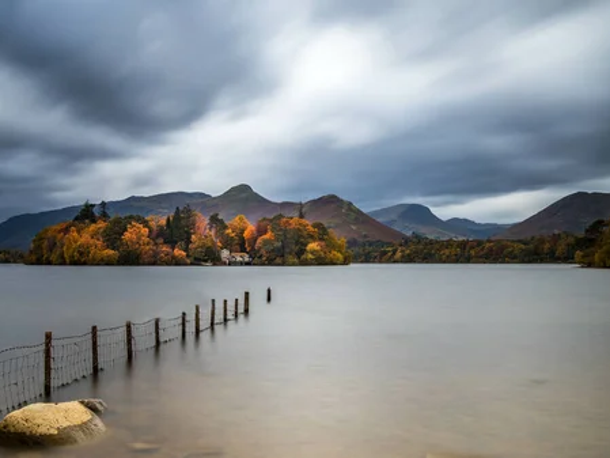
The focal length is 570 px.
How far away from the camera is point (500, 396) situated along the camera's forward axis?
1928cm

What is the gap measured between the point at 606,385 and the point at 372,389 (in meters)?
8.65

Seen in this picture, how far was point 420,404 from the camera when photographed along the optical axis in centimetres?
1823

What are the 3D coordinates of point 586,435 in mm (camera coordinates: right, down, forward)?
(7250, 5346, 15124)

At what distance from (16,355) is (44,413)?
1682cm

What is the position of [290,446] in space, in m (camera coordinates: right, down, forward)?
(-0.37, 5.28, 13.84)

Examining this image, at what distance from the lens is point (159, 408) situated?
17.1 meters

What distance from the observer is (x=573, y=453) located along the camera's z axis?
45.1 ft

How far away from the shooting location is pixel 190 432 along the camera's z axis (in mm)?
14495

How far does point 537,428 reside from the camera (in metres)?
15.6

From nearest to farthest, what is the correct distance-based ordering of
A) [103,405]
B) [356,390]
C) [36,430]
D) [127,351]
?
[36,430] < [103,405] < [356,390] < [127,351]

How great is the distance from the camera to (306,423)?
52.1ft

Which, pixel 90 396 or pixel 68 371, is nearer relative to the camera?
pixel 90 396

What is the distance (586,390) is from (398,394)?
6700 millimetres

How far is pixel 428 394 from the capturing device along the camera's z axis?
1962 cm

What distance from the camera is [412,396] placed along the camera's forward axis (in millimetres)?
19433

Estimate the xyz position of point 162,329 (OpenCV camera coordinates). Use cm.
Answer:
(-907, 640, 3581)

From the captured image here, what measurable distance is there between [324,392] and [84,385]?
844cm

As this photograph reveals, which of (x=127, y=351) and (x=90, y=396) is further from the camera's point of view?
(x=127, y=351)

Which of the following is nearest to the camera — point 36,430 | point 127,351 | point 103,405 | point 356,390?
point 36,430

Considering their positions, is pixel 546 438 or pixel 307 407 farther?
pixel 307 407

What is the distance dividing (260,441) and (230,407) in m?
3.54

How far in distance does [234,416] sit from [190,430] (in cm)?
184
